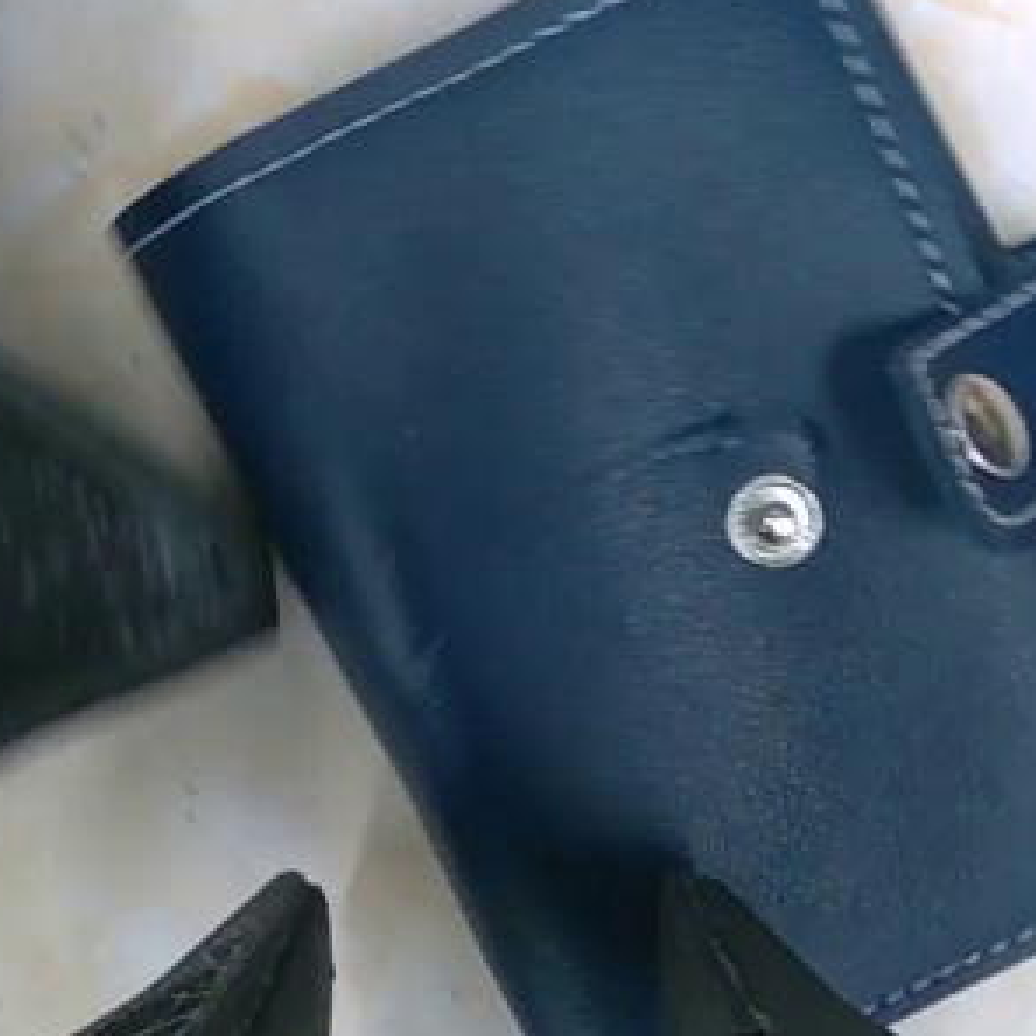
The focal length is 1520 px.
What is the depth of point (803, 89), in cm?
14.3
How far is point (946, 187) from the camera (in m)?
0.145
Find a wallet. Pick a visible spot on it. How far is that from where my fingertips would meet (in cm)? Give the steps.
Where the fingertips would meet: at (496, 902), depth: about 14.9 cm
Wallet: at (684, 428), depth: about 14.4 cm
Ahead = object depth - fingertip depth = 14.4 - 14.9 = -0.5 cm
Right of the fingertips: about 1.8 cm
Down from the fingertips: about -4.6 cm
Straight-line distance = sqrt(ahead^2 + right^2 + down^2) = sqrt((-0.5)^2 + 1.8^2 + (-4.6)^2) = 5.0 cm
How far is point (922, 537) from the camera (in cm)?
14.7
